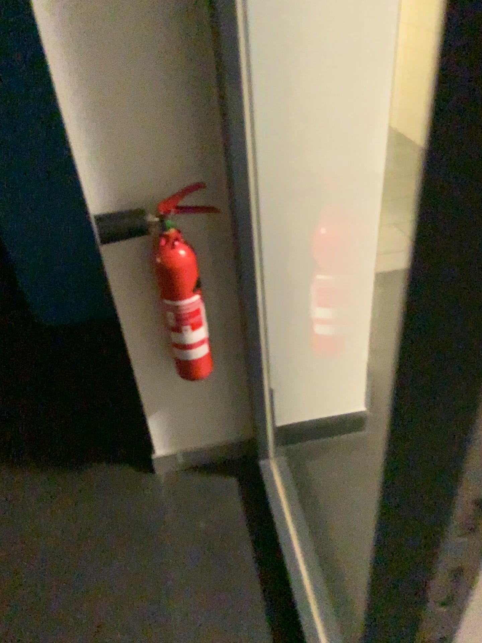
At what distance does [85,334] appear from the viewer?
236 centimetres

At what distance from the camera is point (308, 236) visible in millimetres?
1330

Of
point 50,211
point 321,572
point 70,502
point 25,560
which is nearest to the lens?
point 321,572

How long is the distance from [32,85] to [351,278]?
1295mm

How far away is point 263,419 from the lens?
1.53m

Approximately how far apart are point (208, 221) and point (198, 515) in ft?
2.89

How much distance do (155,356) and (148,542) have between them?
0.54m

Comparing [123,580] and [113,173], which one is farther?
[123,580]

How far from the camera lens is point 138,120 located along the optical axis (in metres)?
1.09

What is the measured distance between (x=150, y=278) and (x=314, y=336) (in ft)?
1.70

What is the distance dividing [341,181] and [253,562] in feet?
3.40

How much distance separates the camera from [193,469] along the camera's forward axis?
171 centimetres

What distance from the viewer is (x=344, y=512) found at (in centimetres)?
152

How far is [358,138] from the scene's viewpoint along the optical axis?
1.21 m

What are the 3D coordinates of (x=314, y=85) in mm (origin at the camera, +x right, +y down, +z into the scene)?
(158, -490, 1124)

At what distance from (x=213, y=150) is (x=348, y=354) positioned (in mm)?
768

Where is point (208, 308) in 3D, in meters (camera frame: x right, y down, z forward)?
(-0.08, -0.01, 1.38)

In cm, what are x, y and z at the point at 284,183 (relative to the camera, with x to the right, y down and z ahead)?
(10, -31, 124)

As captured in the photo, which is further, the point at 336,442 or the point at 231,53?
the point at 336,442

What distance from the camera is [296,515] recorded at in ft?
4.90

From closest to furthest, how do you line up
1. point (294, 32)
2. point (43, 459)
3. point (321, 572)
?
point (294, 32) → point (321, 572) → point (43, 459)

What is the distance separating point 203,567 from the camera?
4.70ft

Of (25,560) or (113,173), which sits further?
(25,560)
